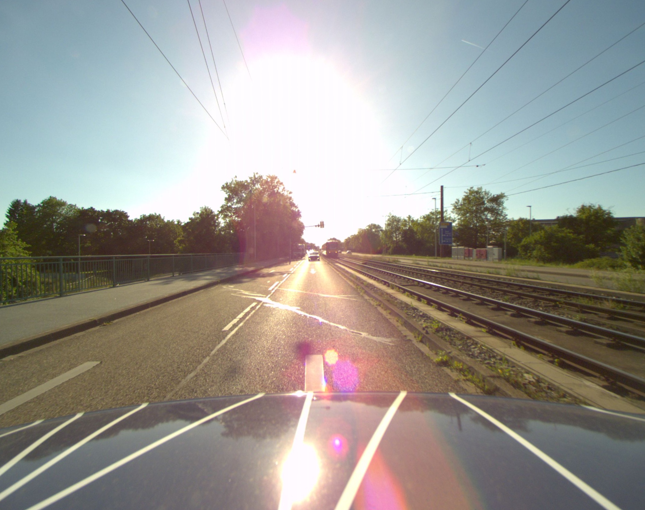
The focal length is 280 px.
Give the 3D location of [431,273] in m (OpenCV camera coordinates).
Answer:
(7.22, 1.22, 18.73)

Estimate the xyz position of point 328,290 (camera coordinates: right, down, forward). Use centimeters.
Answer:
(21, 148, 1145)

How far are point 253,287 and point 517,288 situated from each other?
434 inches

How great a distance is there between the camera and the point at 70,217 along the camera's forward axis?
222 ft

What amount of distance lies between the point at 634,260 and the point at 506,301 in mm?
13049

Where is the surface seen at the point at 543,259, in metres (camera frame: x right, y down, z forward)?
(18.96, 0.35, 24.66)

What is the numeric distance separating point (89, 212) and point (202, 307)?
264 ft

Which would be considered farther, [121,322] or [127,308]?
[127,308]

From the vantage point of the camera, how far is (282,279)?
16498mm

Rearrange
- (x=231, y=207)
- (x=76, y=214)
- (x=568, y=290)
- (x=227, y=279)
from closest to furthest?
(x=568, y=290)
(x=227, y=279)
(x=231, y=207)
(x=76, y=214)

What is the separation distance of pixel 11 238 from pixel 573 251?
51.7m

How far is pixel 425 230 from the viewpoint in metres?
68.2

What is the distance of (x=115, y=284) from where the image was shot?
11.3 metres

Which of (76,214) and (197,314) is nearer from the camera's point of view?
(197,314)

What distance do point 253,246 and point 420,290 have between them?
3487 centimetres

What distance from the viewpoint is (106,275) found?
1075 centimetres

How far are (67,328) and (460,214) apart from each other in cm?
6113

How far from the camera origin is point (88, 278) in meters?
9.92

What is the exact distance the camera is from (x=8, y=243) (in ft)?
84.7

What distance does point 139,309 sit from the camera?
24.7ft

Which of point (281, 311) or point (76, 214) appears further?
point (76, 214)

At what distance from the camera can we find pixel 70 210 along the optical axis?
73055 millimetres

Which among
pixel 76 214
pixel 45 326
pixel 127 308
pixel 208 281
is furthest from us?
pixel 76 214
